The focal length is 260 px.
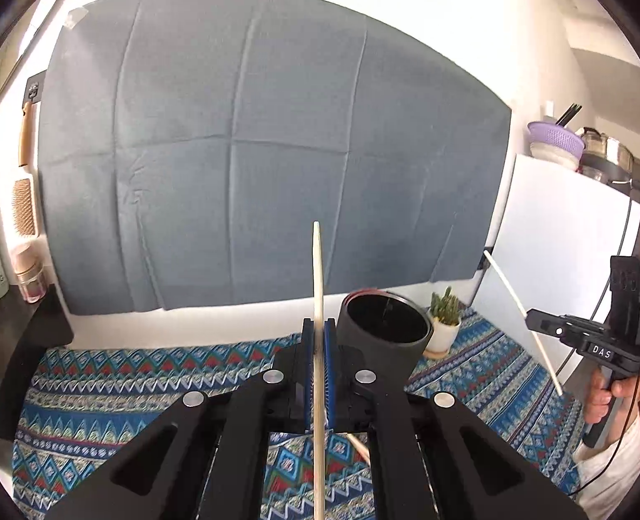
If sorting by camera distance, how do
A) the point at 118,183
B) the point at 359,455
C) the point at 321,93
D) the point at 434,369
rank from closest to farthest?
the point at 359,455 < the point at 118,183 < the point at 321,93 < the point at 434,369

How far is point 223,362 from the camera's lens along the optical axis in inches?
14.02

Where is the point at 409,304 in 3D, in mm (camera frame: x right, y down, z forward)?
(111, 55, 301)

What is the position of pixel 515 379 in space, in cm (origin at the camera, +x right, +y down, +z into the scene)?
(41.1, 24.8, 37.7)

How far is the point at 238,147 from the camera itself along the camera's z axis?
1.197 ft

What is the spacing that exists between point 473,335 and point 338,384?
0.581 meters

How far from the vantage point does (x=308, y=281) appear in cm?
53.4

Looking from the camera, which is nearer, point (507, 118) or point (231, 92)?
point (231, 92)

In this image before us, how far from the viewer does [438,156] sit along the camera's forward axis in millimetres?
524

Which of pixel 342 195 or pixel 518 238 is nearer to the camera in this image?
pixel 342 195

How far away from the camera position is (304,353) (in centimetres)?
9.4

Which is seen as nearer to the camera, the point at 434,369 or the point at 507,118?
the point at 434,369

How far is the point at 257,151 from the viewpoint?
38.0 centimetres

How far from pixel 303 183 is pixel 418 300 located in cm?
49.8

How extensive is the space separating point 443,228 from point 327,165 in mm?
382

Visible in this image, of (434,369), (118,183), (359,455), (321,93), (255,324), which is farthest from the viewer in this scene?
(255,324)

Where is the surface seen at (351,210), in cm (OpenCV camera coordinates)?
(6.2, -9.8, 49.7)

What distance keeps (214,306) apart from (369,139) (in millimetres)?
445

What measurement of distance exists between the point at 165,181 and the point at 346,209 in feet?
1.094

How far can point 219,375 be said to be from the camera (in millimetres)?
333

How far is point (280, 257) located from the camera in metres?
0.483

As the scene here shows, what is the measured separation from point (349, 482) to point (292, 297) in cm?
38.3

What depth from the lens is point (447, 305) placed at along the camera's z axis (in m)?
0.422
